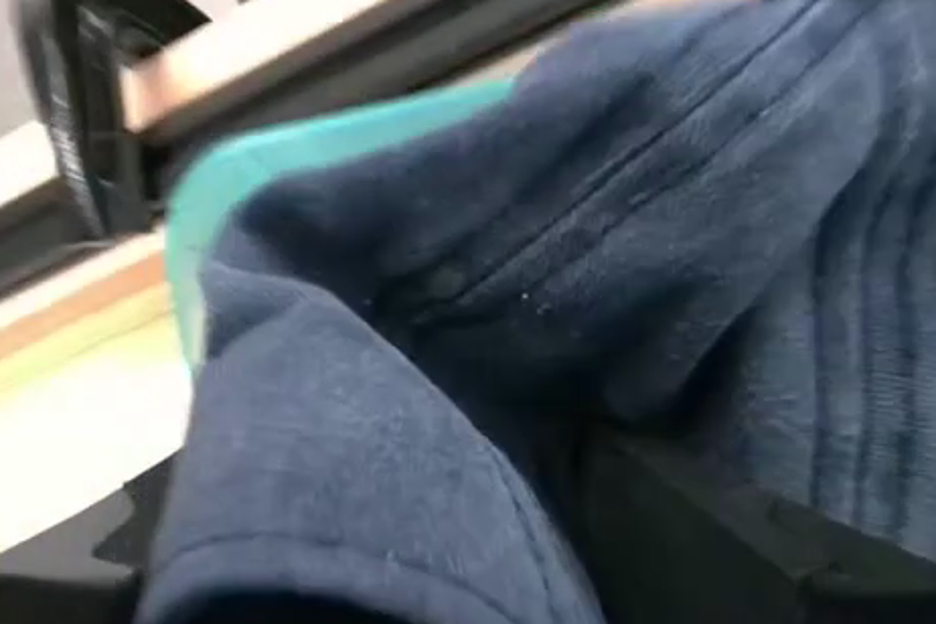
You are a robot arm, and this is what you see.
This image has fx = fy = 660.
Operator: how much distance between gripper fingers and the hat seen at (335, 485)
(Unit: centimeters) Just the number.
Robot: 4.5
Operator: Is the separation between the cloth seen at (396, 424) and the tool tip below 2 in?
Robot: Yep.
